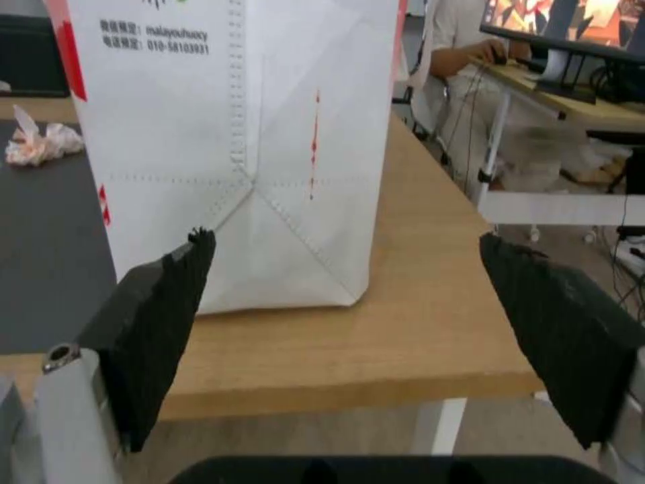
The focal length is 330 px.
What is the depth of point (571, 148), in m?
1.652
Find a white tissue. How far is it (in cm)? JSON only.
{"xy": [30, 148], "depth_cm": 43.0}
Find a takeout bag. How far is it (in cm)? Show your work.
Location: (234, 116)
Edges: (89, 156), (383, 156)
Span in pixels = 383 - 89 = 294 px
Actual span ~ 20.4 cm
Depth = focal length * actual span / span in pixels = 330 * 20.4 / 294 = 22.9 cm
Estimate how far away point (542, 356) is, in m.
0.095
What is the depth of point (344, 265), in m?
0.284
